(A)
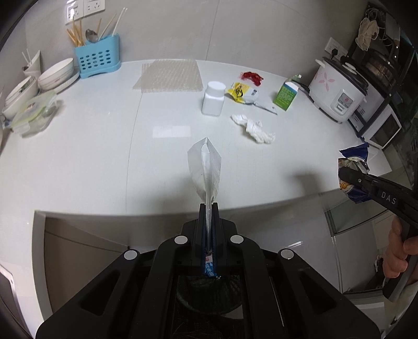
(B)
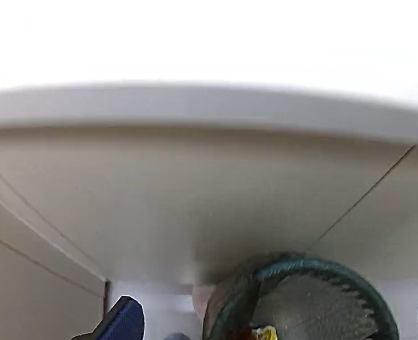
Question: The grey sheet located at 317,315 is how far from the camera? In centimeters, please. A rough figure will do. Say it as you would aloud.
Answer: fifty-two centimetres

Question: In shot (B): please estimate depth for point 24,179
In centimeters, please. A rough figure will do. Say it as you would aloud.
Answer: thirty-three centimetres

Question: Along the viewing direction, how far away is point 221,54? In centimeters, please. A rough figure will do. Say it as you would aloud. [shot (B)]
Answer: nineteen centimetres

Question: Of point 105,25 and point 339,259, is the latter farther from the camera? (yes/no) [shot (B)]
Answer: yes

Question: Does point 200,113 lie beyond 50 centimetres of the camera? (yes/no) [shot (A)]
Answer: no

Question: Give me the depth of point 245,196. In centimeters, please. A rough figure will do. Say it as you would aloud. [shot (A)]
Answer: twenty-five centimetres

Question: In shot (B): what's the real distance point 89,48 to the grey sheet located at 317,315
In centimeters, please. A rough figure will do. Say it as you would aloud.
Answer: fifty-two centimetres

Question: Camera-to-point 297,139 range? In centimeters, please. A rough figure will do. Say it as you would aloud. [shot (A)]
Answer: thirty-five centimetres

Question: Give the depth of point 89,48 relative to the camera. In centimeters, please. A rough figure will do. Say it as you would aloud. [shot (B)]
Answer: nineteen centimetres

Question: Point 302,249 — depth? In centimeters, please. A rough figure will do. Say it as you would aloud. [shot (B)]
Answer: fifty-two centimetres

